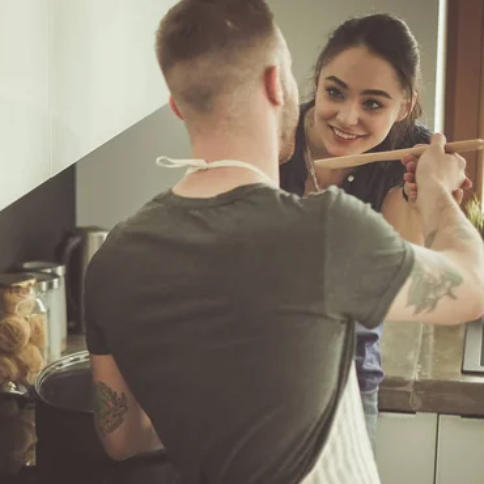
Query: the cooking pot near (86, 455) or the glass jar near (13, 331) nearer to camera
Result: the cooking pot
